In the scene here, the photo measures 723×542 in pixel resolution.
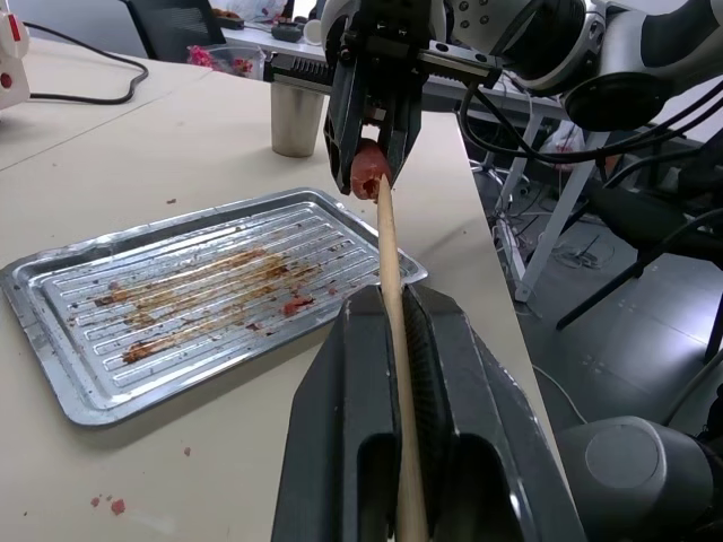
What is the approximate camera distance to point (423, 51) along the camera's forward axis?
0.208 meters

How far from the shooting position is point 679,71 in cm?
28.9

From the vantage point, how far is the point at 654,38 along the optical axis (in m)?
0.290

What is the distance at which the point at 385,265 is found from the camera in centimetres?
10.5

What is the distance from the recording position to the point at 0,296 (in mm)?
248

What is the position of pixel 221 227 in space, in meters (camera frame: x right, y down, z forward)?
(-0.105, -0.034, 0.335)

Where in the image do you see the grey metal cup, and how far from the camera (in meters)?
(298, 120), 0.460 meters

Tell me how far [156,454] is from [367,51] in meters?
0.204

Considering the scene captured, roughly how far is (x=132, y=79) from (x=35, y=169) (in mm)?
316

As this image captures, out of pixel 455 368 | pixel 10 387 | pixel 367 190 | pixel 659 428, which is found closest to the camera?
pixel 455 368

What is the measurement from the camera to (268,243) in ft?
1.081

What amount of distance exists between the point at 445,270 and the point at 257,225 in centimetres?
15.2

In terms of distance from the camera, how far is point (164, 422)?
20.1 cm

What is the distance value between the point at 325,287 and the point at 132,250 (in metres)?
0.130

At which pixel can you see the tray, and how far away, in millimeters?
(136, 328), 239 millimeters

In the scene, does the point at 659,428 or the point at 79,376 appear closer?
the point at 79,376

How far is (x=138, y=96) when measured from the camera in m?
0.594

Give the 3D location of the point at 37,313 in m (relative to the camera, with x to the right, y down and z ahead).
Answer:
(-0.172, 0.022, 0.234)

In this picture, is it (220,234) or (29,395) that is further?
(220,234)
